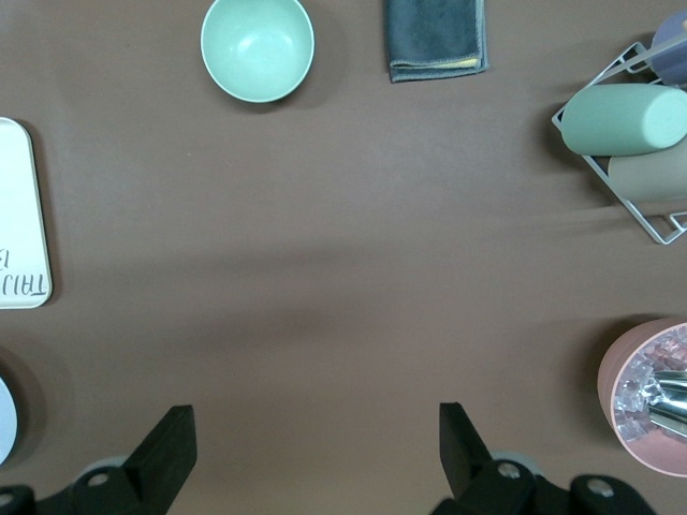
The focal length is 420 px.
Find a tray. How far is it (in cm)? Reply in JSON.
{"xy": [25, 268], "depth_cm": 59.5}
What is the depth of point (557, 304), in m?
0.57
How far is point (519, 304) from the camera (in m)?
0.57
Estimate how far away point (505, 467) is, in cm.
10.5
